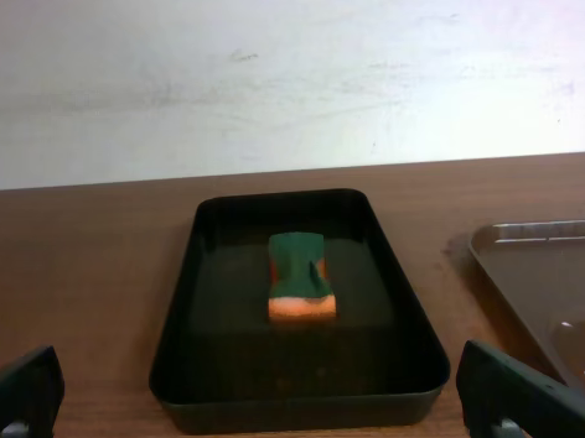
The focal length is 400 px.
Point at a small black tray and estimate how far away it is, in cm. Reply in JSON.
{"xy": [252, 375], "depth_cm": 29.4}
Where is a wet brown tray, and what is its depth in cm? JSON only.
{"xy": [571, 270], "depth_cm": 36.9}
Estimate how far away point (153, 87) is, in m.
0.564
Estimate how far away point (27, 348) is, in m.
0.338
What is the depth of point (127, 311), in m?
0.369
